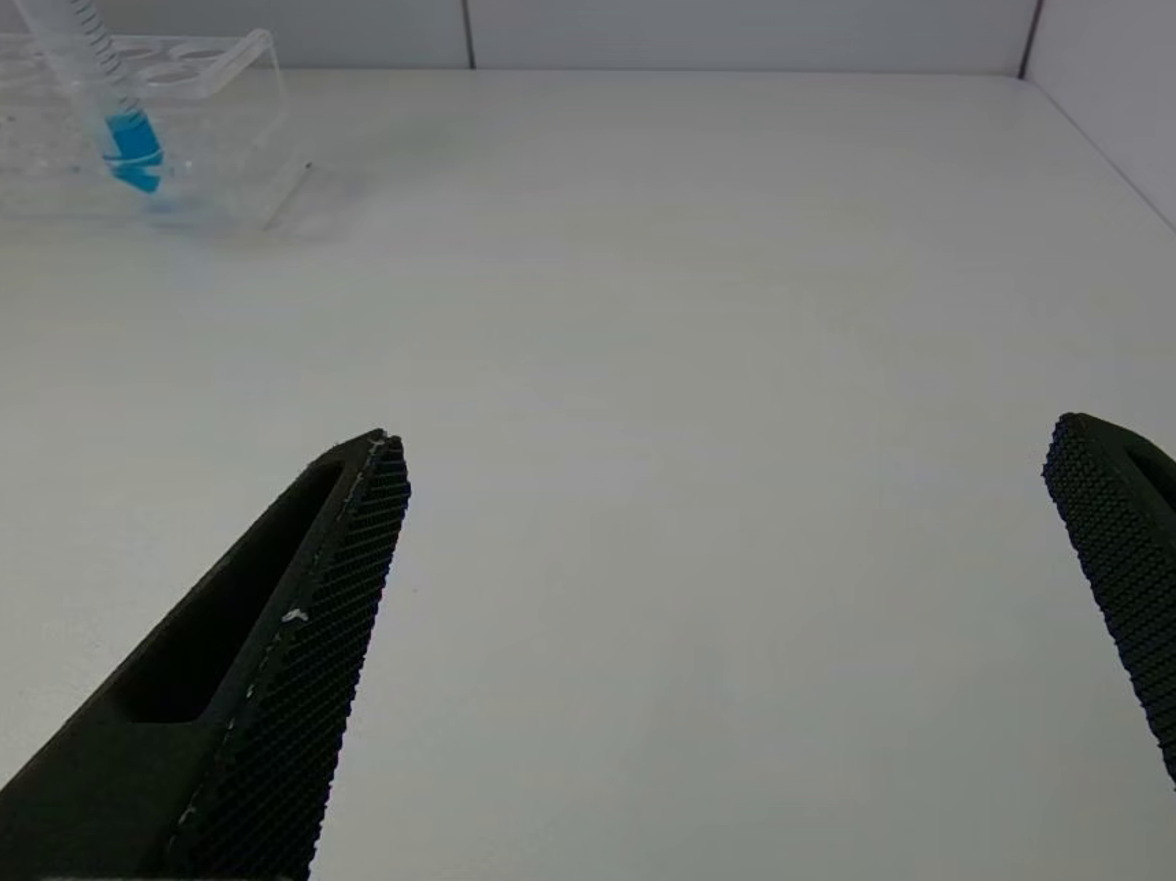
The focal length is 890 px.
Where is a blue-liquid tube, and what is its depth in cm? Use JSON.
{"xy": [88, 47], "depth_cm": 43.1}
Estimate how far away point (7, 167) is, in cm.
49.1
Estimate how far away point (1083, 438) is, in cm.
11.3
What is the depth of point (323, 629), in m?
0.092
